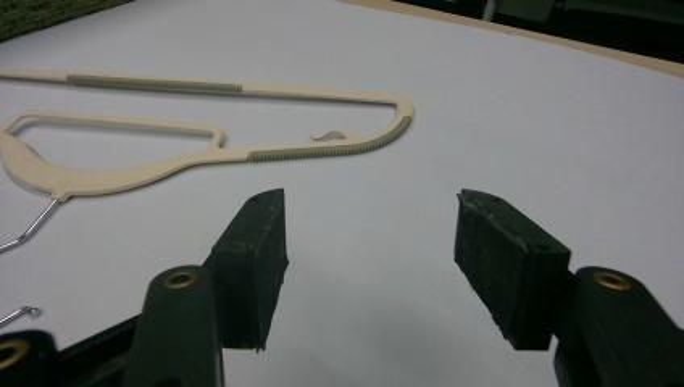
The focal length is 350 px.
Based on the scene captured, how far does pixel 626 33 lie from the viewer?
94.5 cm

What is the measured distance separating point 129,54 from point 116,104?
0.304 ft

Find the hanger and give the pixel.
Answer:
(202, 152)

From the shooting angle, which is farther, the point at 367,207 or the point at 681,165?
the point at 681,165

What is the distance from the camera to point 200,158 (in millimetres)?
231

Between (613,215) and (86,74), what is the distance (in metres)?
0.406

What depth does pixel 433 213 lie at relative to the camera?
0.203 meters

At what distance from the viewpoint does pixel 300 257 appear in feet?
0.596

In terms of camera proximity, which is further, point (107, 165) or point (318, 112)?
point (318, 112)

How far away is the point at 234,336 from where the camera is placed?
0.239ft

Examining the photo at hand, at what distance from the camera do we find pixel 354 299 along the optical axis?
16.6cm

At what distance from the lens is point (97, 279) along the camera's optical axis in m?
0.171

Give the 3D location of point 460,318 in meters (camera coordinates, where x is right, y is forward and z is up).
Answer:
(0.055, 0.160, -0.057)

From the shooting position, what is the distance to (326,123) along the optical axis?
263 mm

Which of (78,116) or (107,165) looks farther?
(78,116)

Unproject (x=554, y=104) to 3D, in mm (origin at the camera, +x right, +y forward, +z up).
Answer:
(176, 289, 74)

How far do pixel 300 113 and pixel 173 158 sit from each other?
98mm

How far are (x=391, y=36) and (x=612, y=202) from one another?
0.873 feet
